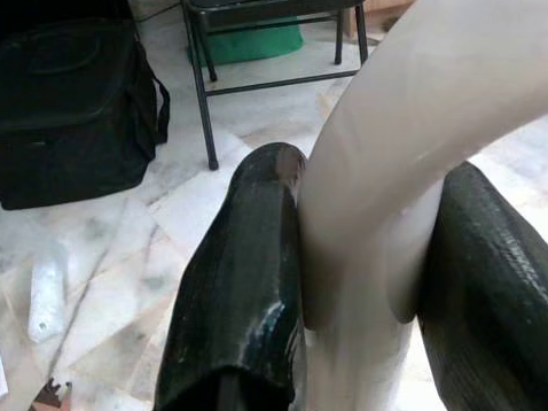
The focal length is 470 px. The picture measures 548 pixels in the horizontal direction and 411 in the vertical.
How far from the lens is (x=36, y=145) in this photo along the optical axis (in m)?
0.928

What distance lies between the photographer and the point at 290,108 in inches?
47.37

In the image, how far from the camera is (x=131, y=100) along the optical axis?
1.018m

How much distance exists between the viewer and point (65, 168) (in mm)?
986

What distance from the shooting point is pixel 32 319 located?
0.843m

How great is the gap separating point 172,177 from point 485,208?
1.063m

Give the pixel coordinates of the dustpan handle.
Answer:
(447, 64)

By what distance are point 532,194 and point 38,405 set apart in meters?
0.987

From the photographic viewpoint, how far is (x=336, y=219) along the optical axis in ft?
0.203

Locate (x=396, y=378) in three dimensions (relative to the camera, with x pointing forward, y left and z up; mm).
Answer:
(97, -26, -36)

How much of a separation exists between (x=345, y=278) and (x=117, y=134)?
0.979 m

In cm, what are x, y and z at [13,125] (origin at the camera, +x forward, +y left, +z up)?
(89.2, 49.5, 15.3)

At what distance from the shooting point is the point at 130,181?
1067mm

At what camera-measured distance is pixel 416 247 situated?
0.208ft

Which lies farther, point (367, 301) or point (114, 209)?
point (114, 209)

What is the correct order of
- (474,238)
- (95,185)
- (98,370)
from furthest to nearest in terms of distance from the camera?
(95,185) > (98,370) > (474,238)

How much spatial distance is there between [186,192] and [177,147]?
6.48 inches

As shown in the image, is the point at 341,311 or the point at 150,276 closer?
the point at 341,311
